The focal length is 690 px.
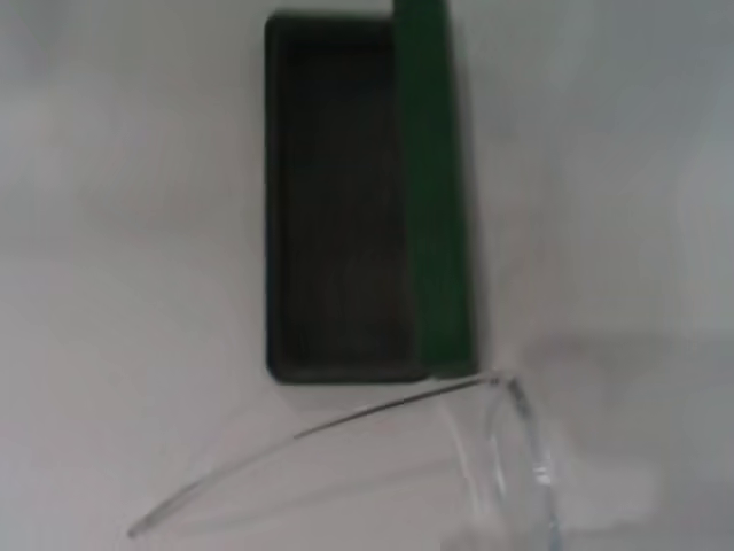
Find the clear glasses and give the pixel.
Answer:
[510,454]

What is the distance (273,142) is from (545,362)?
0.477 feet

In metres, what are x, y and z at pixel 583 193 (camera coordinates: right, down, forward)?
(0.093, -0.037, 0.310)

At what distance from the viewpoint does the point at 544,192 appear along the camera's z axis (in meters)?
0.308

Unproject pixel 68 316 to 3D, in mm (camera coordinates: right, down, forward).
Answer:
(-120, 15, 274)

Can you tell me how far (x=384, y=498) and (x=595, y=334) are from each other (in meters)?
0.110

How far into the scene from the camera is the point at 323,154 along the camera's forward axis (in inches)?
11.68

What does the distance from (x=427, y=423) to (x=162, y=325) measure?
0.368ft

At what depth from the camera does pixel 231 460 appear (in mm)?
265

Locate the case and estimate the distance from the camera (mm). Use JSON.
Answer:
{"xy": [344, 195], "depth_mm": 293}

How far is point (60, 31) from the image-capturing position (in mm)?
308

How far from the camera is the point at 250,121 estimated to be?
0.307m

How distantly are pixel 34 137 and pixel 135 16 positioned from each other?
7.1 cm

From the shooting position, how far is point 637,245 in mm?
306

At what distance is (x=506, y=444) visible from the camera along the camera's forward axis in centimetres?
27.5

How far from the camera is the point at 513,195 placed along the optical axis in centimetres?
30.6
